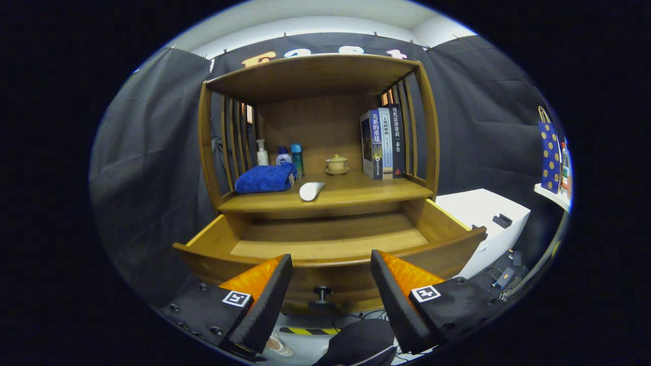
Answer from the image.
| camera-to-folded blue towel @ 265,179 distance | 18.6 inches |
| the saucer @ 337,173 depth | 25.3 inches |
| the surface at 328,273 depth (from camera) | 7.3 inches |
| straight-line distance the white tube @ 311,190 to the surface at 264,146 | 18.0 inches |
